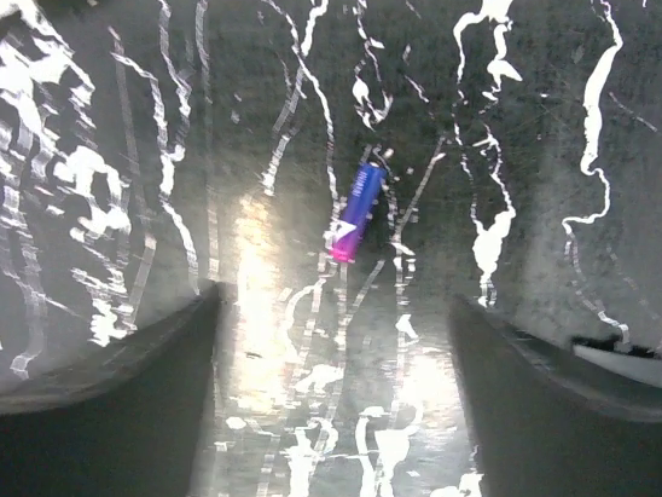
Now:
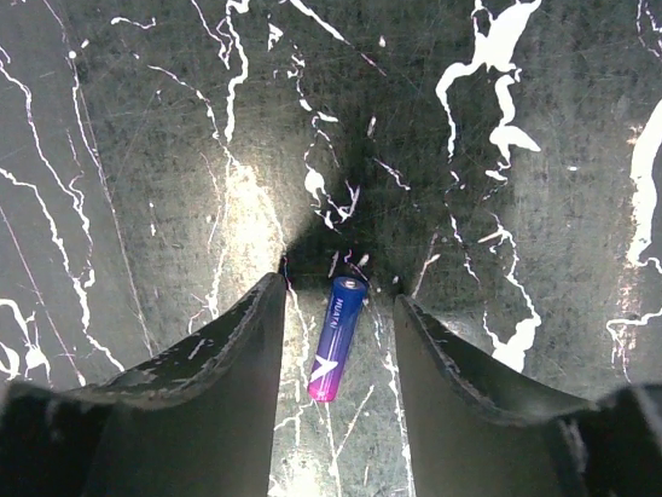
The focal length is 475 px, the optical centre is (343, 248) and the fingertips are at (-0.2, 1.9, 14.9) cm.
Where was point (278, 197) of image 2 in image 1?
[333, 100]
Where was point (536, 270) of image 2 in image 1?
[514, 172]
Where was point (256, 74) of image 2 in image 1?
[331, 9]
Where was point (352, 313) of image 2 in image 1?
[373, 187]
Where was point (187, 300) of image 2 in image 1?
[249, 176]
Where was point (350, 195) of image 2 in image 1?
[385, 102]
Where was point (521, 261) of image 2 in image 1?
[503, 164]
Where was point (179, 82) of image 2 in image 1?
[276, 10]
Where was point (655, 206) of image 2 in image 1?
[600, 128]
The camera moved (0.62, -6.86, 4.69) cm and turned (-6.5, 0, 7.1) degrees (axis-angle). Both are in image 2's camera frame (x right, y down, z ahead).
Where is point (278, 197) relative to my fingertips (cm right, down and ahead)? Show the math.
In image 1: (333, 100)
Lens distortion: small
Corrected for the turn = (333, 100) rotated by (6.5, 0, -7.1) degrees = (310, 41)
Disparity in y = 41 − 197 = -156 px
Pixels from centre = 41 − 248 = -207 px
Depth = (focal length × move down − pixels from centre × move ahead) ÷ disparity = (475 × (-6.86) − (-207) × 4.69) ÷ (-156) = (-3258.5 − (-970.83)) ÷ (-156) = -2287.67 ÷ (-156) = 14.7 cm
Right of the camera = (x − centre x) × depth ÷ focal length = (278 − 343) × 14.7 ÷ 475 = -2.0 cm
Down from the camera = (y − centre y) × depth ÷ focal length = (197 − 248) × 14.7 ÷ 475 = -1.6 cm
From the fingertips = (right, down, depth) − fingertips = (-2.0, -1.6, 14.7) − (-0.2, 1.9, 14.9) = (-1.8, -3.5, -0.2) cm
Between the fingers? no
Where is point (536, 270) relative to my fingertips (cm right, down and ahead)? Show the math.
In image 1: (514, 172)
Lens distortion: small
Corrected for the turn = (514, 172) rotated by (6.5, 0, -7.1) degrees = (504, 94)
Disparity in y = 94 − 270 = -176 px
Pixels from centre = 94 − 248 = -154 px
Depth = (focal length × move down − pixels from centre × move ahead) ÷ disparity = (475 × (-6.86) − (-154) × 4.69) ÷ (-176) = (-3258.5 − (-722.26)) ÷ (-176) = -2536.24 ÷ (-176) = 14.4 cm
Right of the camera = (x − centre x) × depth ÷ focal length = (536 − 343) × 14.4 ÷ 475 = 5.9 cm
Down from the camera = (y − centre y) × depth ÷ focal length = (270 − 248) × 14.4 ÷ 475 = 0.7 cm
From the fingertips = (right, down, depth) − fingertips = (5.9, 0.7, 14.4) − (-0.2, 1.9, 14.9) = (6.1, -1.2, -0.5) cm
Between the fingers? no
